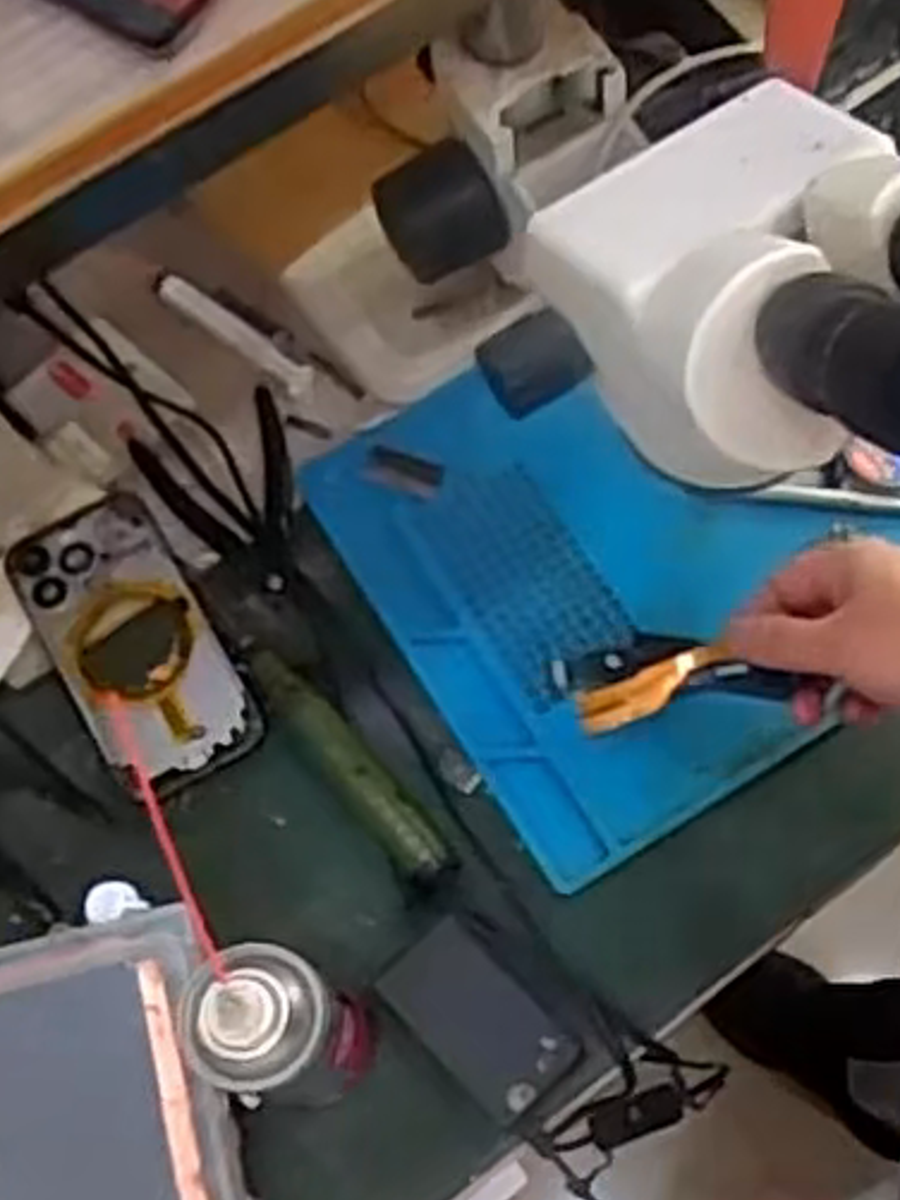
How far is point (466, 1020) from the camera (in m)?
0.63
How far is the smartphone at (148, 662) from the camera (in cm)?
69.4
